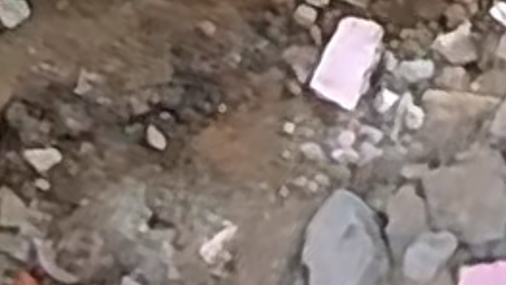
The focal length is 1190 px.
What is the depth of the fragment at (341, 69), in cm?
110.0
